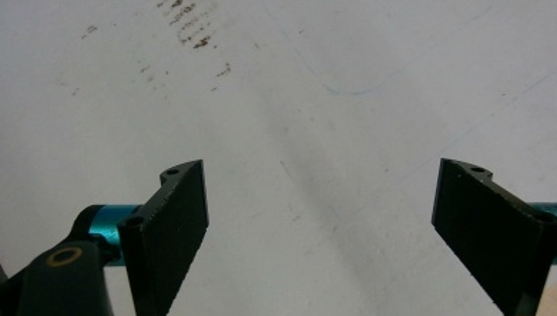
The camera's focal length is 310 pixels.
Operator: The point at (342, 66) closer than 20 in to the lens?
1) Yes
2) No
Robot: 1
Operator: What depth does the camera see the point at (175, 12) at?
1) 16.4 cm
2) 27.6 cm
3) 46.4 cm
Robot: 2
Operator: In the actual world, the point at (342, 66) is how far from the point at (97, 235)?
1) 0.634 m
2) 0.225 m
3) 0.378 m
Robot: 2
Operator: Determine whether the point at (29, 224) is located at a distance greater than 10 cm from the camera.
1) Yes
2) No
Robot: 1
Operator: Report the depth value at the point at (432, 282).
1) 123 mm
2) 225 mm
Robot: 2
